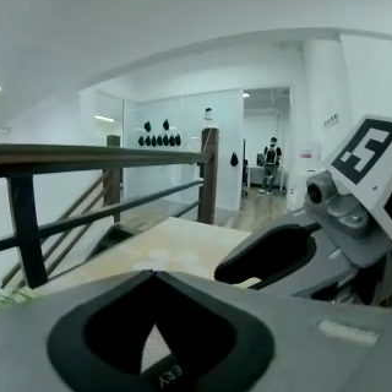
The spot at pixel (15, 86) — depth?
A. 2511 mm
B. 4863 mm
A.
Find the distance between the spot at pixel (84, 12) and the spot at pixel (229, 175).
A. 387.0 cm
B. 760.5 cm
A.
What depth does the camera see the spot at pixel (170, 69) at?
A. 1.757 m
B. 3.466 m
B.
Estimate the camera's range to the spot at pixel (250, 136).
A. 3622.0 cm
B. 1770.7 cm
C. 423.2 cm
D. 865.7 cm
C.
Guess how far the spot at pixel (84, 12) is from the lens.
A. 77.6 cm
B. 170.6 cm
B.
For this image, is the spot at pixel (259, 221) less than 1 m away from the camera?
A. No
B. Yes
A.
